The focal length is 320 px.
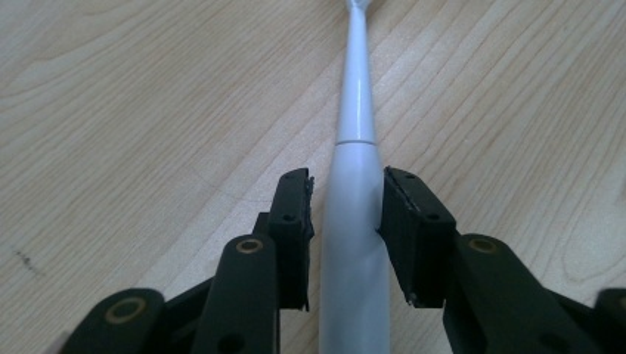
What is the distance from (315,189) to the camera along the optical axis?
0.134 meters

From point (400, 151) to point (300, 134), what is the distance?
0.141 ft

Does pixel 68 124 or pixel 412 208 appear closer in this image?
pixel 412 208

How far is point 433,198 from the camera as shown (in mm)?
81

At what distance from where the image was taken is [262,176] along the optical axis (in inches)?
5.30

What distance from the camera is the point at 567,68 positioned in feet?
0.454

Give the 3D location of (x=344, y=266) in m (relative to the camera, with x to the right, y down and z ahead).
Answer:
(0.010, 0.027, 0.096)

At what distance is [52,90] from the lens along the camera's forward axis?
0.142 meters

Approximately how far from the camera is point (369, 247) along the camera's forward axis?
96 millimetres

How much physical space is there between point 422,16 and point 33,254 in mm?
197

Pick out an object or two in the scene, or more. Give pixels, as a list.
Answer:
- toothbrush (356, 192)

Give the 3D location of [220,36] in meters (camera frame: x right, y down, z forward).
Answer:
(-0.041, -0.064, 0.144)

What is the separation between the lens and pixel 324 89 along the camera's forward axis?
0.457 ft

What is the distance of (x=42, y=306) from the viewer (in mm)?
129

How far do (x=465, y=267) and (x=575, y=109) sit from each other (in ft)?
0.388

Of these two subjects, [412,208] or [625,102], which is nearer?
[412,208]

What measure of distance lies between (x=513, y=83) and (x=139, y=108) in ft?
0.537
